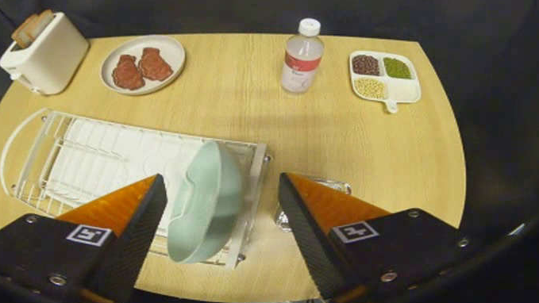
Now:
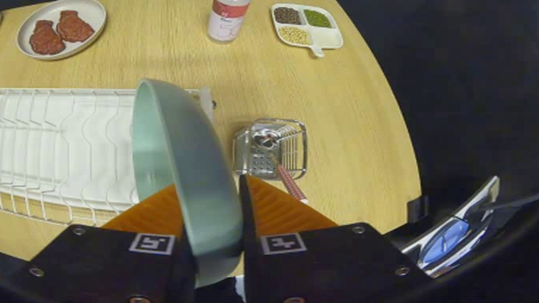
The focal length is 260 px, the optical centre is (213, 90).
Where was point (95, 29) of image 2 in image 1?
[174, 70]
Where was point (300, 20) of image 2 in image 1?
[378, 70]
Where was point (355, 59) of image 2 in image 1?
[430, 115]
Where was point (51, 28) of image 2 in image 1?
[133, 63]
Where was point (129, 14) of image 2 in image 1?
[208, 57]
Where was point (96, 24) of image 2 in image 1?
[175, 64]
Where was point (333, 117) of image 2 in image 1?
[394, 179]
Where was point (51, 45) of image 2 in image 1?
[131, 81]
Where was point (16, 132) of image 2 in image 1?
[84, 154]
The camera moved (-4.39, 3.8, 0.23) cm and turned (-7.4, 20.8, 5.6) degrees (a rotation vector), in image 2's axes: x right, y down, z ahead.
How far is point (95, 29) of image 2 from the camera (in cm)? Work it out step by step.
Same point in image 1: (174, 70)
Lens distortion: too large to triangulate
Estimated depth ≈ 44.1 cm
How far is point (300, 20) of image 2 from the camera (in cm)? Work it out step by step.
Same point in image 1: (378, 70)
Lens distortion: too large to triangulate
Estimated depth ≈ 51.5 cm
